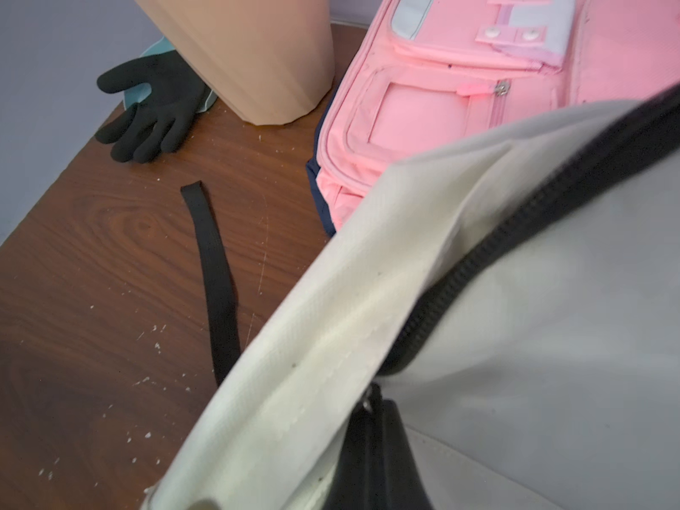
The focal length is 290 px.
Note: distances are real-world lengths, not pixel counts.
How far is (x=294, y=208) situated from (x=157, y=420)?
9.30 inches

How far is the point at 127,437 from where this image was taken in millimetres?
274

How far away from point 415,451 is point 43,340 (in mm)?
408

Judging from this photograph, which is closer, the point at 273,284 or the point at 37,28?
the point at 273,284

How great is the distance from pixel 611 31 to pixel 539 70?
0.189 ft

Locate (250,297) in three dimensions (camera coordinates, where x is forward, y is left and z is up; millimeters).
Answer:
(305, 92, -42)

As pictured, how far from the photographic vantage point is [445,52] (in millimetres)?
248

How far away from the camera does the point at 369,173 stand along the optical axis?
23.5 cm

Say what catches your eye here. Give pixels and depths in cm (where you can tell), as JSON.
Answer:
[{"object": "metal slider", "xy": [366, 400], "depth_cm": 8.8}, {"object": "black zipper track", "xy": [517, 230]}]

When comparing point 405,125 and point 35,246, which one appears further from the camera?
point 35,246

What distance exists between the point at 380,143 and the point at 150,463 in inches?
13.00

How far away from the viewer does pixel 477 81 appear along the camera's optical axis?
9.52 inches

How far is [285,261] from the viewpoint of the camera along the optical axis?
316 millimetres

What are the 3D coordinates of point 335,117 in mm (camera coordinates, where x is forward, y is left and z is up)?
(259, 3, 116)

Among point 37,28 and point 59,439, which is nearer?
point 59,439

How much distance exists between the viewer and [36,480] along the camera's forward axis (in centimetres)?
27.2

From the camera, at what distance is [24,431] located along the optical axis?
29.1cm

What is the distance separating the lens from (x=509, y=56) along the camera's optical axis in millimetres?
231
